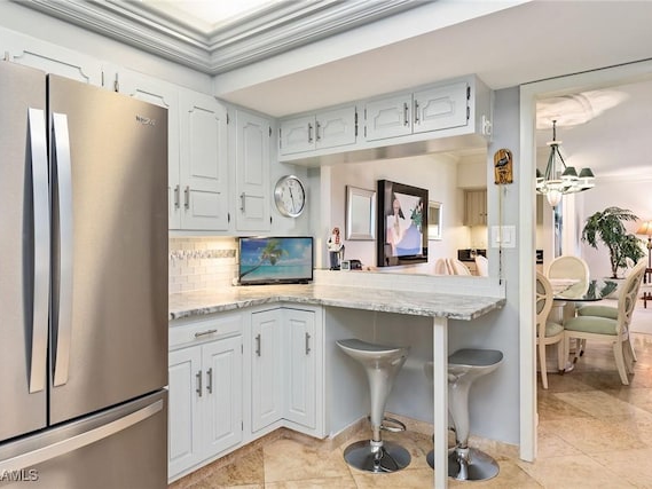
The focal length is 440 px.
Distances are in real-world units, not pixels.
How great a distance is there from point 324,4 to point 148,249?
4.44 ft

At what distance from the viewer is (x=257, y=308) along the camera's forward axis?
2.60 m

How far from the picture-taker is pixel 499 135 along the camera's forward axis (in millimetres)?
2575

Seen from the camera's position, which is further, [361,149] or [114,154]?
[361,149]

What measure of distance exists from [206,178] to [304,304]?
3.15ft

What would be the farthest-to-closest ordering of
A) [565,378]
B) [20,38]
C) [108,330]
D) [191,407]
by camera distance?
[565,378] → [191,407] → [20,38] → [108,330]

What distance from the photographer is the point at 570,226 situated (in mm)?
7638

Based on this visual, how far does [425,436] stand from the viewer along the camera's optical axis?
2845 mm

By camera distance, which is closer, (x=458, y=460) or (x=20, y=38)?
(x=20, y=38)

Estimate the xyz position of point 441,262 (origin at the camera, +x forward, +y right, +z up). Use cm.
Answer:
(483, 126, -20)

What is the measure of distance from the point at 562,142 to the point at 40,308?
552 cm

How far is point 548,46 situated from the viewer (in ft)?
6.62

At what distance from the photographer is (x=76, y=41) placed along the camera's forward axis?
6.80 ft

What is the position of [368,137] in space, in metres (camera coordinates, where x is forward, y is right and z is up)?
(2.75, 0.26, 0.66)

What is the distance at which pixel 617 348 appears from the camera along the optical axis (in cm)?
383

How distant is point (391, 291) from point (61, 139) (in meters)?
2.12

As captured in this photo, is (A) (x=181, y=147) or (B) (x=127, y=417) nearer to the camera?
(B) (x=127, y=417)

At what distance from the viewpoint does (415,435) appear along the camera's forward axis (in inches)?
113

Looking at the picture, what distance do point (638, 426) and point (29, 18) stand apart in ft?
13.7

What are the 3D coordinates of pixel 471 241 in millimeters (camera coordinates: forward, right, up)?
(6569, 2155, 51)

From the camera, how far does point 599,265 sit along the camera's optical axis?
8.52 metres

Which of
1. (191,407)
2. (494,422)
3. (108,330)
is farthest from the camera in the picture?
(494,422)

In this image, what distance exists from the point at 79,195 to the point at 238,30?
4.68 feet
